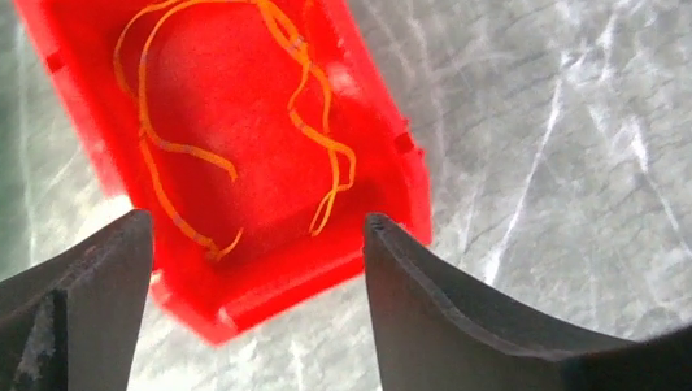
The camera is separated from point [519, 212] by 0.325m.
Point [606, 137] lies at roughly 0.328m from the camera.
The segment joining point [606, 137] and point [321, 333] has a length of 0.191m.
